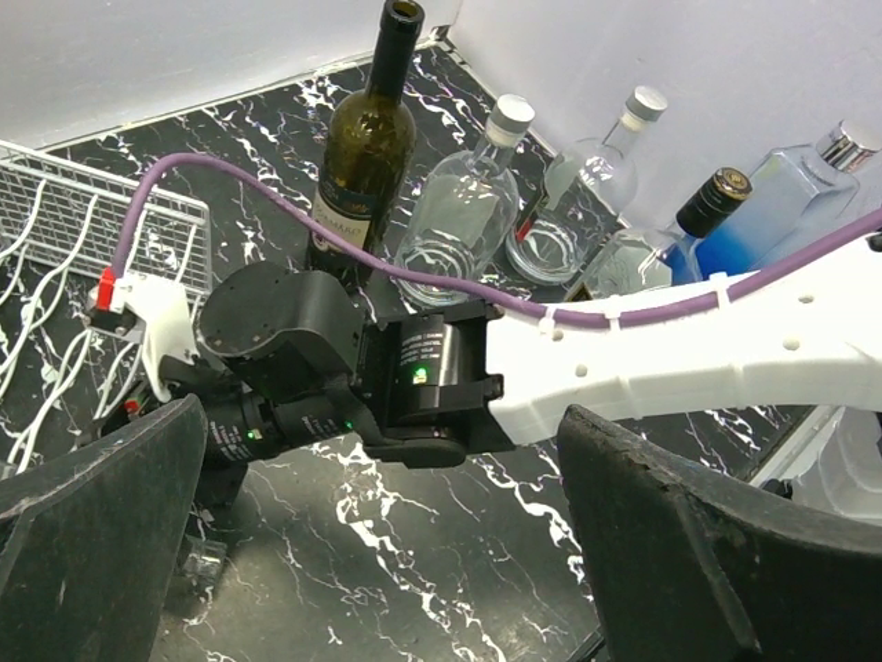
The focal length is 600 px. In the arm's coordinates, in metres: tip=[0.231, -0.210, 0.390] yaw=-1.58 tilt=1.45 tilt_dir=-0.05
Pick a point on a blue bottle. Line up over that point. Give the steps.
Blue bottle: at (804, 179)
Spot straight below the gripper: (261, 613)
Error right in the picture ≈ 0.350 m
Error up in the picture ≈ 0.268 m
Picture right, in the arm's axes = (cos(yaw), sin(yaw)) = (cos(-1.58), sin(-1.58)) = (-0.009, -1.000)
Picture up, in the arm's axes = (-sin(yaw), cos(yaw)) = (1.000, -0.009)
Move = error right * picture right + error up * picture up = 0.350 * (-0.009, -1.000) + 0.268 * (1.000, -0.009) = (0.265, -0.352) m
Goal = tip + move = (0.231, -0.210) + (0.265, -0.352) = (0.496, -0.562) m
Distance to move = sqrt(0.265^2 + (-0.352)^2) = 0.441 m
Lined up already (within 0.02 m)? 0.441 >= 0.02, so no
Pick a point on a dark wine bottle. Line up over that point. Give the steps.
Dark wine bottle: at (370, 131)
Spot straight below the gripper: (261, 613)
Error right in the picture ≈ 0.034 m
Error up in the picture ≈ 0.321 m
Picture right, in the arm's axes = (cos(yaw), sin(yaw)) = (cos(-1.58), sin(-1.58)) = (-0.009, -1.000)
Picture up, in the arm's axes = (-sin(yaw), cos(yaw)) = (1.000, -0.009)
Move = error right * picture right + error up * picture up = 0.034 * (-0.009, -1.000) + 0.321 * (1.000, -0.009) = (0.321, -0.037) m
Goal = tip + move = (0.231, -0.210) + (0.321, -0.037) = (0.552, -0.247) m
Distance to move = sqrt(0.321^2 + (-0.037)^2) = 0.323 m
Lined up already (within 0.02 m)? 0.323 >= 0.02, so no
